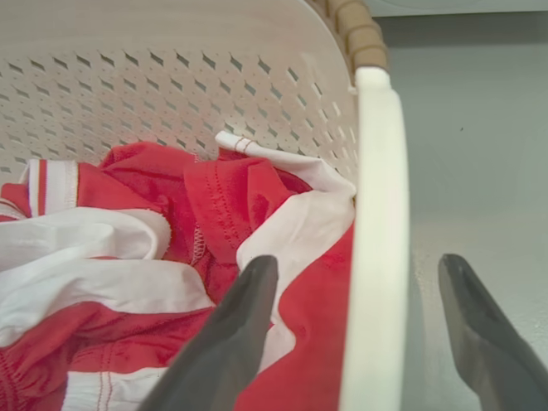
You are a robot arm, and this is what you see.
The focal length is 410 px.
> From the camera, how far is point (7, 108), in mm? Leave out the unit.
252
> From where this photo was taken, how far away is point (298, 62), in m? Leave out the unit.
0.183
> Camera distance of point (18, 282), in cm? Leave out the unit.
18.8
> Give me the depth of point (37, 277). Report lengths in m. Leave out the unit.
0.182
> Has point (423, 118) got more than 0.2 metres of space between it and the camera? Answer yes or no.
Yes.
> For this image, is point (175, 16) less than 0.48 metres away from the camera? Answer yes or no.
Yes.
